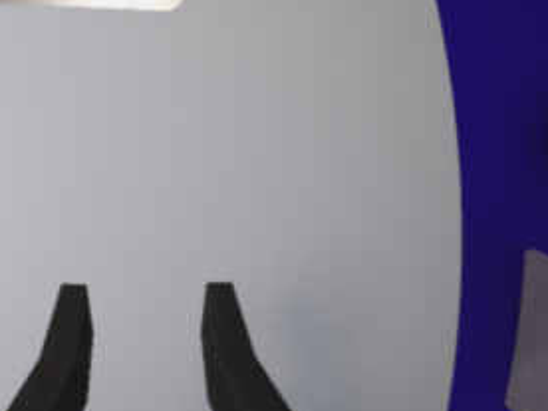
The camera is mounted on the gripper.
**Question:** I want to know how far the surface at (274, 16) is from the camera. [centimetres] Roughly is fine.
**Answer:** 34 cm

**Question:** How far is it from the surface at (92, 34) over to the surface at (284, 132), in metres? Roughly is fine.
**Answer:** 0.17 m

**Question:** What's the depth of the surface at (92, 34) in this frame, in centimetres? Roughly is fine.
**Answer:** 32 cm

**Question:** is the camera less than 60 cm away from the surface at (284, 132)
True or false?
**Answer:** True

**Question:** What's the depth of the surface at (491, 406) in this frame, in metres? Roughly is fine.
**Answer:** 1.51 m

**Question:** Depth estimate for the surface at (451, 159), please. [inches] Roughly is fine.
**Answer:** 16 in

